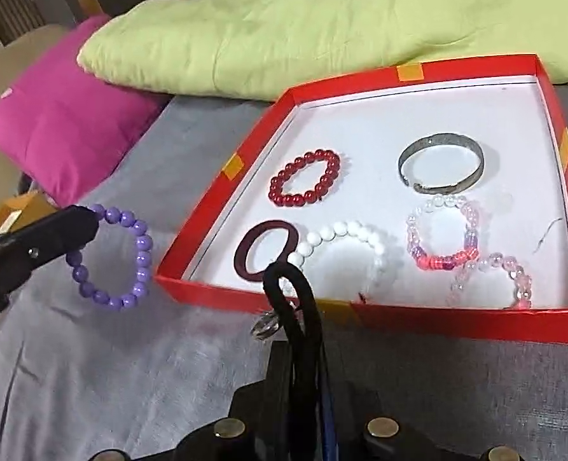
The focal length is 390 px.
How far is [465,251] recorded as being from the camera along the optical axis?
0.20 m

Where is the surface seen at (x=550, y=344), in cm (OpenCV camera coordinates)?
(12.5, 5.3, 14.7)

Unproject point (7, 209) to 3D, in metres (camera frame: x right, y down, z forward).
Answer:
(-0.521, -0.046, 0.604)

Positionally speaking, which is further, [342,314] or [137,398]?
[137,398]

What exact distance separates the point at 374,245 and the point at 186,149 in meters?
0.32

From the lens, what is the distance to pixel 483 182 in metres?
0.23

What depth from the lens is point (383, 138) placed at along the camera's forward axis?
12.26 inches

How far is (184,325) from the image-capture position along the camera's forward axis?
0.26 metres

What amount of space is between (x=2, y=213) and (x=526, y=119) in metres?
0.80

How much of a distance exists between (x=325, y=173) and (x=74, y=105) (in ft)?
1.57

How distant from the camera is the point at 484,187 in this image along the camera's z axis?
229 millimetres

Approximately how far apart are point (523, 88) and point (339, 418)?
338 millimetres

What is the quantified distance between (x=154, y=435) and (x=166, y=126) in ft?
1.50

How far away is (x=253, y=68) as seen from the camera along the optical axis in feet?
1.39

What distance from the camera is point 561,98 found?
268 millimetres

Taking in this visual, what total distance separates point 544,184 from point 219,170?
306mm

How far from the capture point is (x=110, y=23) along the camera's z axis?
1.780 ft

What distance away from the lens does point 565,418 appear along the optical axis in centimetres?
12.0

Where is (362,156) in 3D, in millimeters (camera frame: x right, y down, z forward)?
(62, -60, 305)

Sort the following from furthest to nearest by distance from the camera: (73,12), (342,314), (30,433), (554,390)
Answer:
(73,12) → (30,433) → (342,314) → (554,390)

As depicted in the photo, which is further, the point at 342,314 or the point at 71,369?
the point at 71,369

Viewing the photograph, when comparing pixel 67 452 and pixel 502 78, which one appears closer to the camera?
pixel 67 452

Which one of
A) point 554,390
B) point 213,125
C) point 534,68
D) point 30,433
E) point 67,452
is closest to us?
point 554,390
